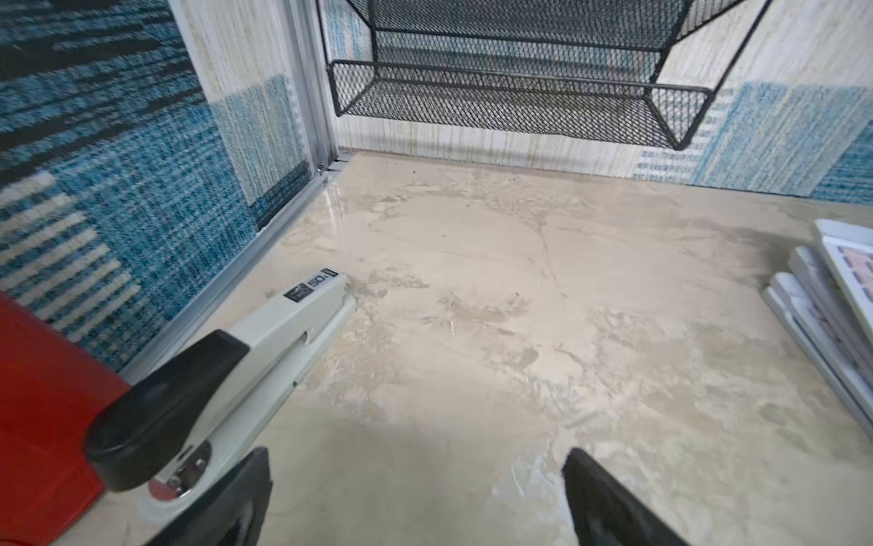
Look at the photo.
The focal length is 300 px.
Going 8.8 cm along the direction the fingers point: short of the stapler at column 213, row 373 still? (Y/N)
N
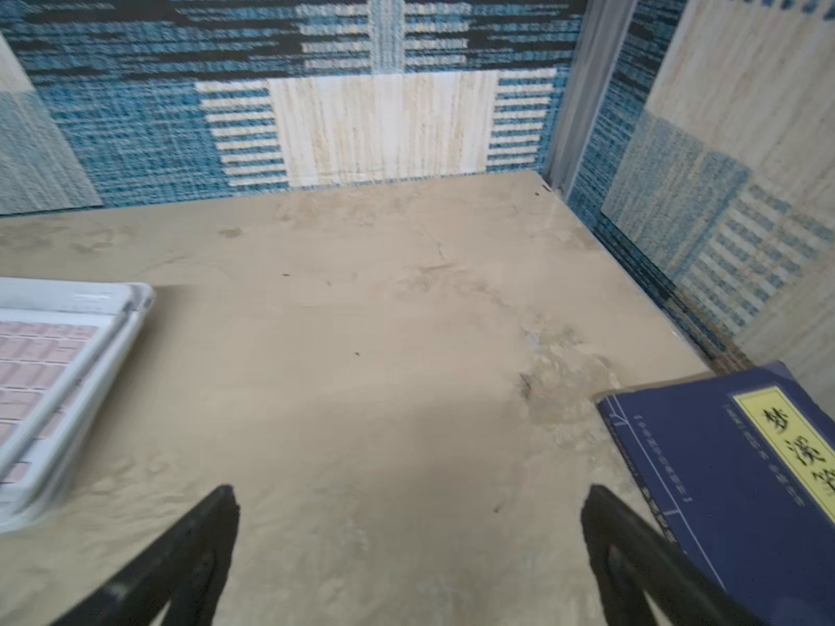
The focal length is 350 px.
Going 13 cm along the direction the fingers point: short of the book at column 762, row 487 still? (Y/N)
N
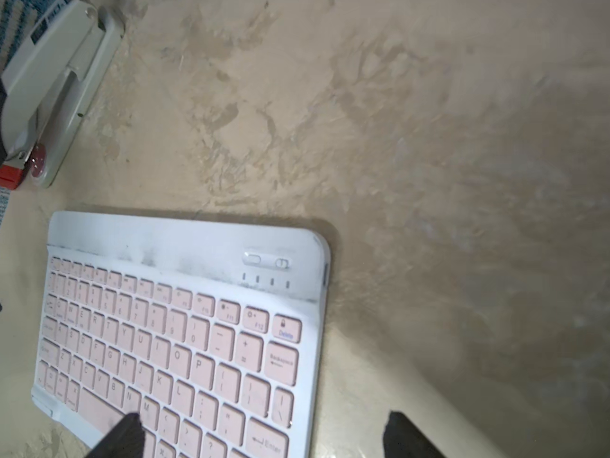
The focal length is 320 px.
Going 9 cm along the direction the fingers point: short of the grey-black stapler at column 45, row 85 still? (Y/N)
Y
